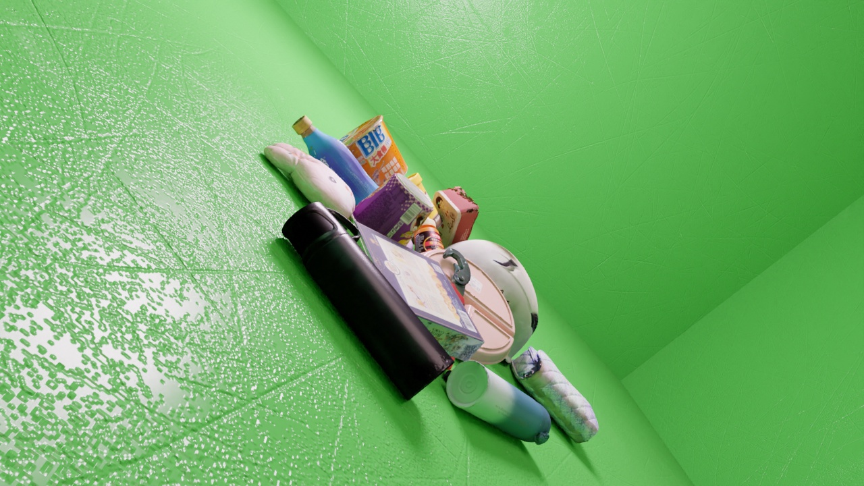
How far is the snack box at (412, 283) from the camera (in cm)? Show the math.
Edges: (358, 223), (470, 359)
Physical size across the view ≈ 24.6 cm
Size in the image = √((470 - 358)² + (359 - 223)²) = 176 px
Focal length ≈ 620 px
Distance = focal length × physical size / size in the image = 620 × 24.6 / 176 = 86.7 cm
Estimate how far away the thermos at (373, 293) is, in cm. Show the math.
Edges: (301, 207), (429, 383)
Physical size across the view ≈ 25.0 cm
Size in the image = √((429 - 301)² + (383 - 207)²) = 218 px
Distance = focal length × physical size / size in the image = 620 × 25.0 / 218 = 71.1 cm
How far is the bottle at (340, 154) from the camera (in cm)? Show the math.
Edges: (298, 119), (369, 194)
Physical size across the view ≈ 17.6 cm
Size in the image = √((369 - 298)² + (194 - 119)²) = 103 px
Distance = focal length × physical size / size in the image = 620 × 17.6 / 103 = 105.9 cm
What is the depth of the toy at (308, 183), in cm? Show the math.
Edges: (272, 144), (353, 219)
Physical size across the view ≈ 16.5 cm
Size in the image = √((353 - 272)² + (219 - 144)²) = 110 px
Distance = focal length × physical size / size in the image = 620 × 16.5 / 110 = 93.0 cm
